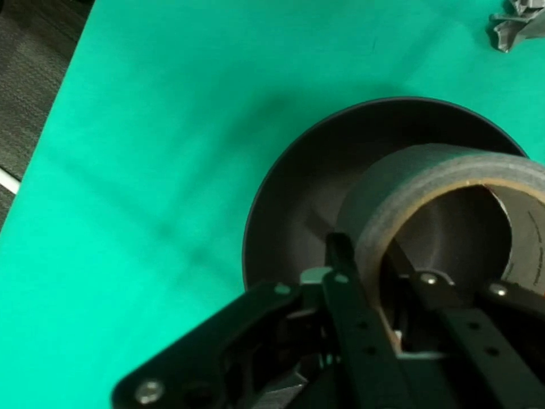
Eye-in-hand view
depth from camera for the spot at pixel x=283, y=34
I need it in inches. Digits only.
10.3
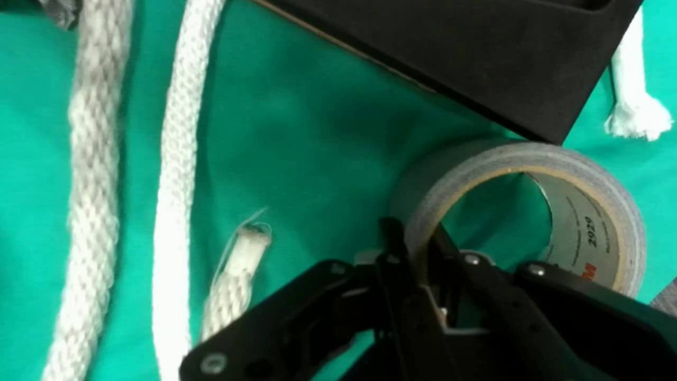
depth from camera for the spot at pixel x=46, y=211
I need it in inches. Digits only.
6.9
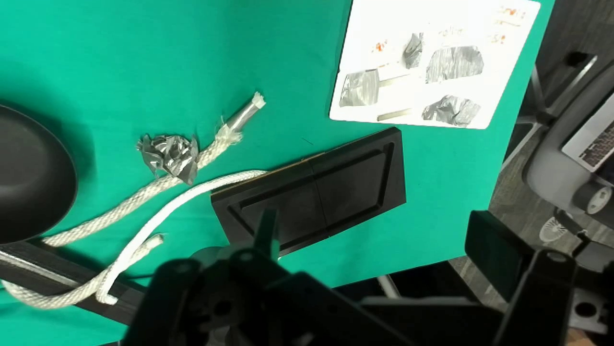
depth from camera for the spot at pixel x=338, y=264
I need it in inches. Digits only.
26.6
